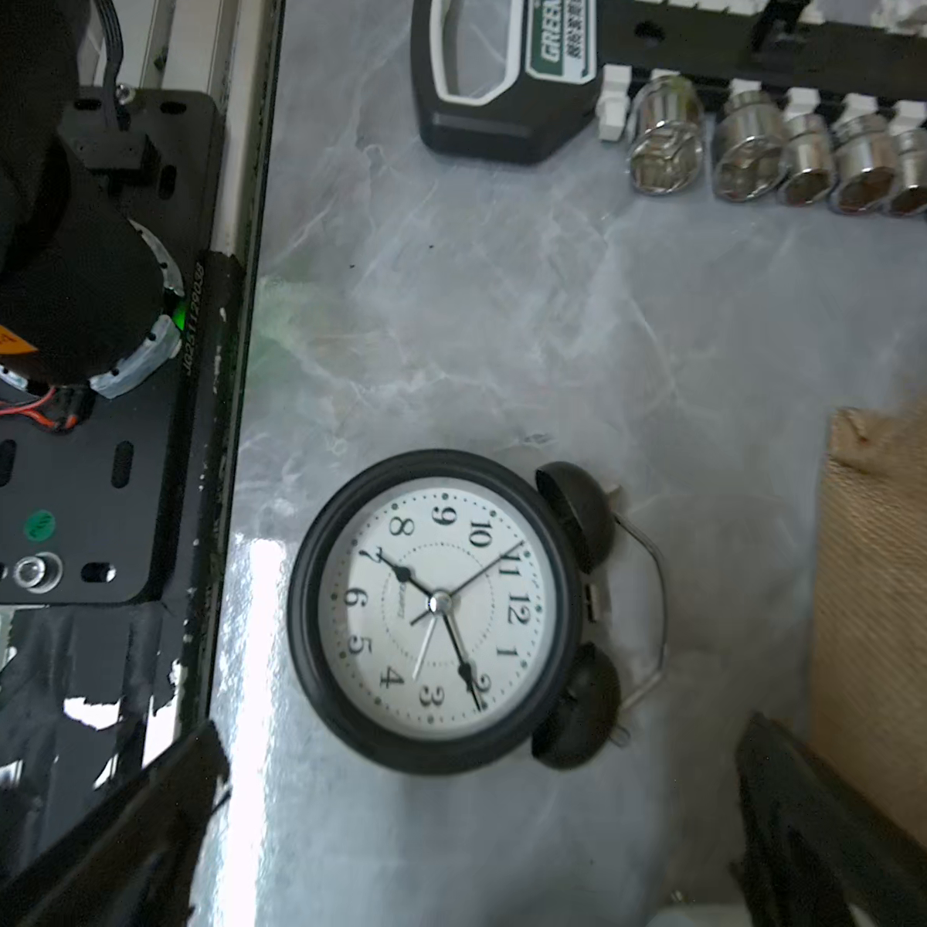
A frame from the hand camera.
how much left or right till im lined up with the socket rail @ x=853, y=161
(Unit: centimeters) right: 16.2
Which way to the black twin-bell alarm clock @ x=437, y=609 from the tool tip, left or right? left
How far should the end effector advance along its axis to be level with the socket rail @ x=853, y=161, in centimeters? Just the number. 19.0
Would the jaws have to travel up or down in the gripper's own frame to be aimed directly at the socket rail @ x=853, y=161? up
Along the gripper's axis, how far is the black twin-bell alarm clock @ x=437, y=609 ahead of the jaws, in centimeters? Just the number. 5.6
